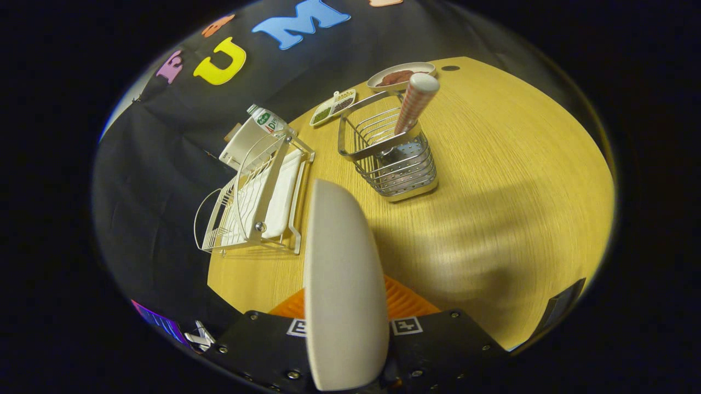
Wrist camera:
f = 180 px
Calculate the distance from the point at [285, 256] to the point at [404, 276]. Use meters. Tell me briefly.
0.197 meters
Less than 0.6 meters between the lens and the point at [311, 122]? Answer yes or no.
Yes
From where the camera is, is the point at [404, 276] the more distant one compared to the point at [421, 201]? Answer yes or no.
No
